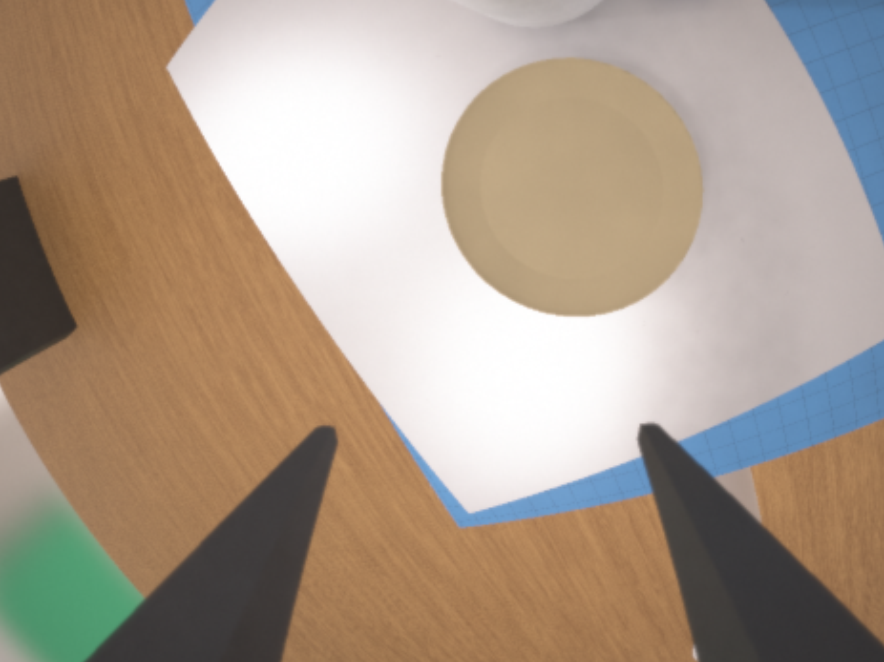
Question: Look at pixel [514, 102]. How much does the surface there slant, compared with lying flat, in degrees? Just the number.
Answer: 17

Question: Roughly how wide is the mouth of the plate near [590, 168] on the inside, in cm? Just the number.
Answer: 15.0

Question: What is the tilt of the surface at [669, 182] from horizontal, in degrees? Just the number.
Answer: 15

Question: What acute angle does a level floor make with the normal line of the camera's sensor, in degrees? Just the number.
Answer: 57

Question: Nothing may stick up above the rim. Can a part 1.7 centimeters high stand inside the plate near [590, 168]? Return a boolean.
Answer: False

